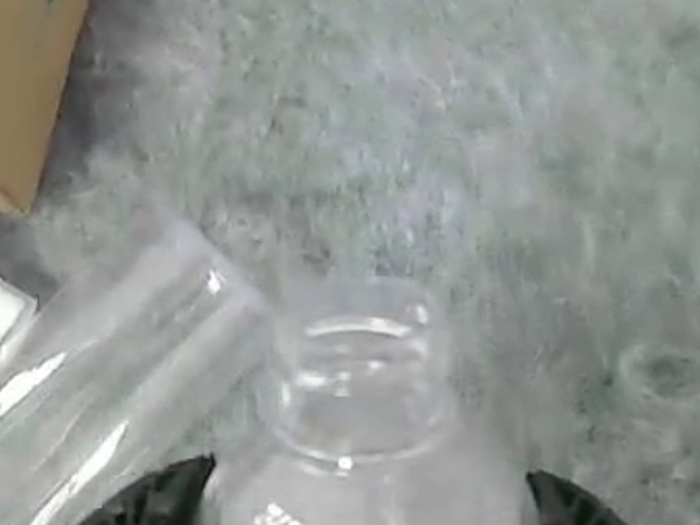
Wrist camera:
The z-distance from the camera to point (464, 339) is 9.3 inches.
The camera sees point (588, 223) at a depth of 9.7 inches.
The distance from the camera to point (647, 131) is 10.0 inches.
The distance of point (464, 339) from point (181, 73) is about 4.1 inches.
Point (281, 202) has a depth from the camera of 9.8 inches.
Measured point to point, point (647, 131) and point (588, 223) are 1.2 inches apart.
